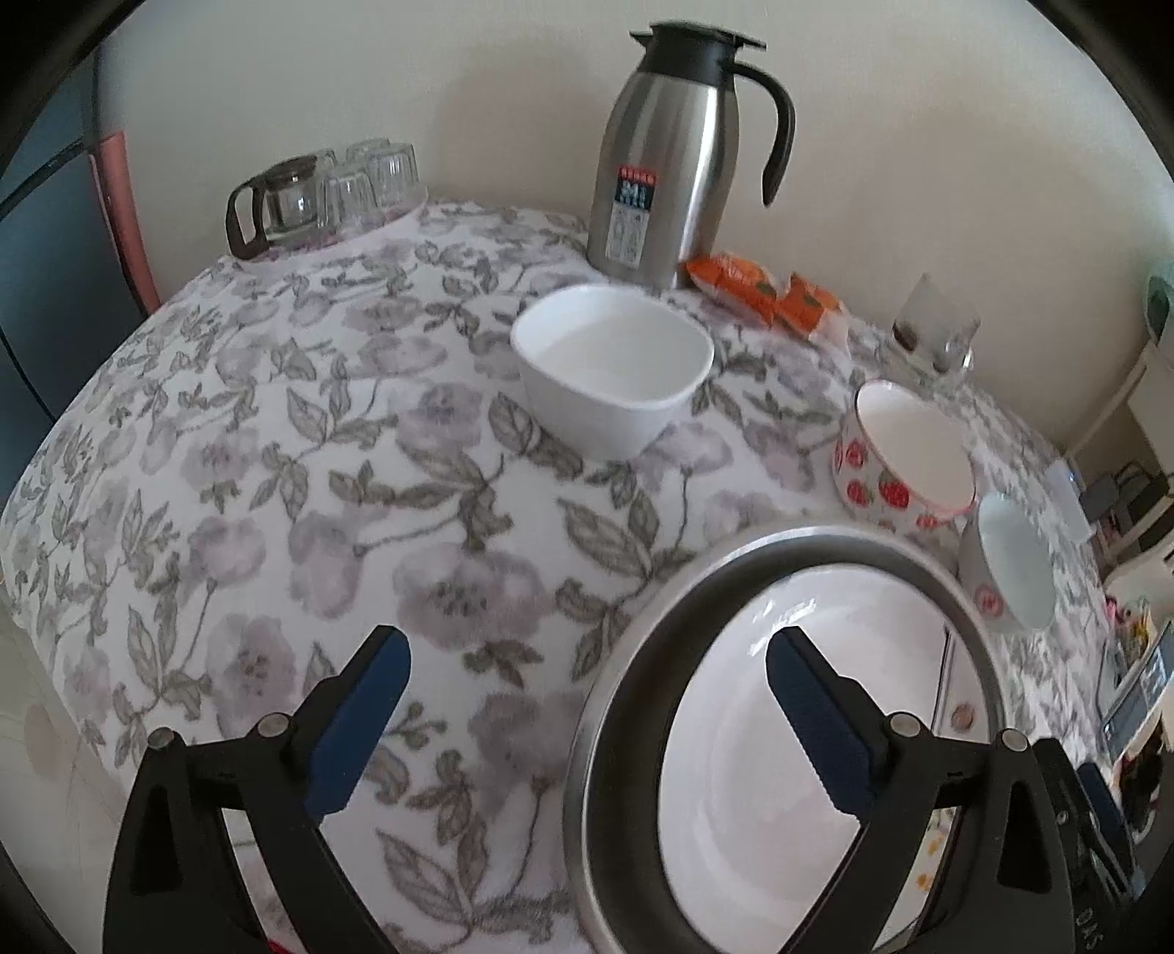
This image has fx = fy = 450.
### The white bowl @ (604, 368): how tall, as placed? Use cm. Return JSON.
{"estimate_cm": 6.1}

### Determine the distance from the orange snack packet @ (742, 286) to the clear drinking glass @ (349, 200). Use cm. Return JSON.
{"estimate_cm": 43.1}

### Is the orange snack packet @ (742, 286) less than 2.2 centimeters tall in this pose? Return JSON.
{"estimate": false}

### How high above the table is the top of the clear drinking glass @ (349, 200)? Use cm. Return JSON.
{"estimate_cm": 9.0}

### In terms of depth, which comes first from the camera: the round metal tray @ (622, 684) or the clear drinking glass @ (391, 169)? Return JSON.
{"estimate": "round metal tray"}

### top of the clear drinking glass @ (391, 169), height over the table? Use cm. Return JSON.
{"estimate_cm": 9.2}

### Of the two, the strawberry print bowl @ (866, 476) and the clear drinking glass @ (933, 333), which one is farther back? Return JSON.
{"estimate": "clear drinking glass"}

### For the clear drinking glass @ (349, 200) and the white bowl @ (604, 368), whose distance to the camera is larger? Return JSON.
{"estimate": "clear drinking glass"}

